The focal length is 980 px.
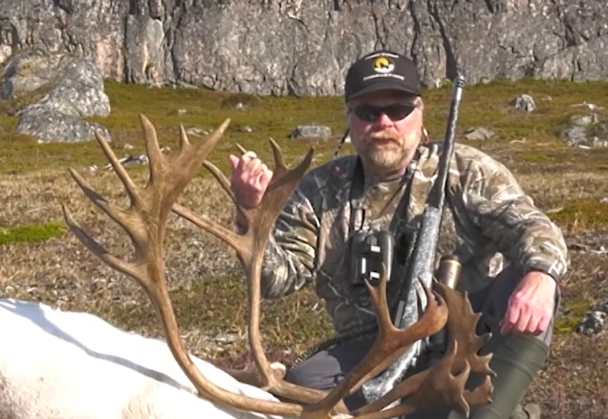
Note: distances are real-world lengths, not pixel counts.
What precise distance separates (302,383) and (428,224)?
1.06 m

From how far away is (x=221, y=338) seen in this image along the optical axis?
7.76 m

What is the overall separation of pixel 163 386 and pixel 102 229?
9.79m

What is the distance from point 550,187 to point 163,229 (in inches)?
646

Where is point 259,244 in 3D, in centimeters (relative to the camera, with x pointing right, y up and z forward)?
(-20, -16, 433)

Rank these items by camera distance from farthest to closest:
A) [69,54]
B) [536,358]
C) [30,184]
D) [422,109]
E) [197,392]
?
[69,54], [30,184], [422,109], [536,358], [197,392]

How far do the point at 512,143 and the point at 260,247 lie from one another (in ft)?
149

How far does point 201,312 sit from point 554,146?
134 feet

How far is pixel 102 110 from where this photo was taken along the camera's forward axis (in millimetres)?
68755

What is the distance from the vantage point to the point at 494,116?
2587 inches

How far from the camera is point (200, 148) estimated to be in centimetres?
403

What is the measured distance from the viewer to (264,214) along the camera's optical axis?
14.3 feet

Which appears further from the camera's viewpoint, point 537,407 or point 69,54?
point 69,54

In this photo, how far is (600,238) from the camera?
12115mm

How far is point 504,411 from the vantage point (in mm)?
4568

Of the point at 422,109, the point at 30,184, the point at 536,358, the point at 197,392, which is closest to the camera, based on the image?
the point at 197,392

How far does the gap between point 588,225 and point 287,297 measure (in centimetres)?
577

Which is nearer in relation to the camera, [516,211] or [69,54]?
[516,211]

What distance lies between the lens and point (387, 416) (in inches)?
152

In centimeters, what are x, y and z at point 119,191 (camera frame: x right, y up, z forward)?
(-367, 35, 1951)

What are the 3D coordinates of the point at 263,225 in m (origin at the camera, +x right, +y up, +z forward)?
(-0.18, -0.07, 4.35)

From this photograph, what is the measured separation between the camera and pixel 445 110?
69.1 meters

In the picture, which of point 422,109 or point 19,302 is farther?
point 422,109
